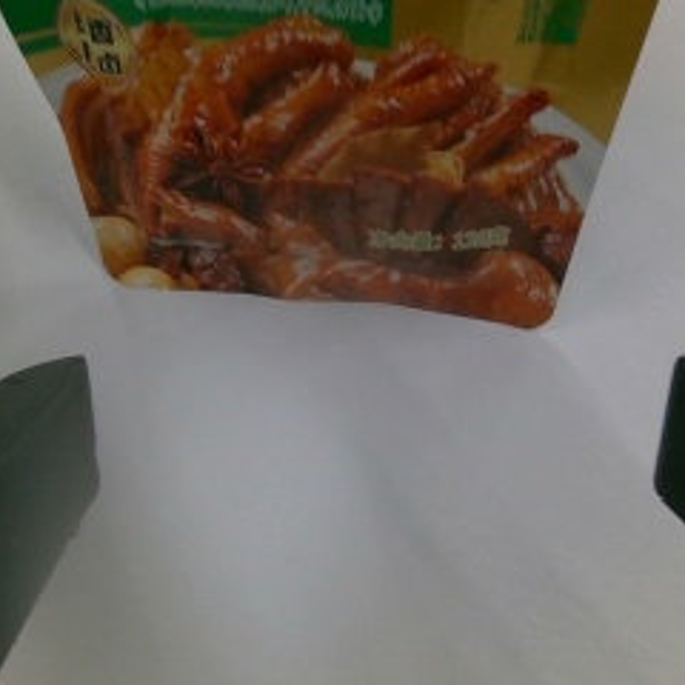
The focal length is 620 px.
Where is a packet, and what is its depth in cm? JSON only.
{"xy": [335, 149], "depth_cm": 17.6}
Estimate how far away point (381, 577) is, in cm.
17.6
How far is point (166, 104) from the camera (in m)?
0.176
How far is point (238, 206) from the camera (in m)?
0.198
